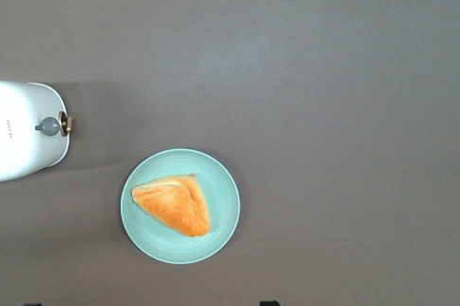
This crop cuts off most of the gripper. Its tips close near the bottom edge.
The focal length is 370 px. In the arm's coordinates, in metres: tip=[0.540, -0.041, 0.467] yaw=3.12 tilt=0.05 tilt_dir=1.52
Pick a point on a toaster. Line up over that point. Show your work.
Toaster: pixel (20, 139)
Spot straight below the gripper: (173, 156)
Error right in the image ≈ -0.185 m
Error up in the image ≈ 0.046 m
Image right, in the arm's axes = (cos(yaw), sin(yaw)) = (cos(3.12), sin(3.12)) = (-1.000, 0.022)
Image up, in the arm's axes = (-sin(yaw), cos(yaw)) = (-0.022, -1.000)
Move = error right × image right + error up × image up = -0.185 × (-1.000, 0.022) + 0.046 × (-0.022, -1.000) = (0.184, -0.050) m
New position = tip + move = (0.540, -0.041) + (0.184, -0.050) = (0.724, -0.091) m
Length of the move = √(0.184² + (-0.050)²) = 0.191 m
Lined up before moving (within 0.02 m)? 0.191 ≥ 0.02, so no
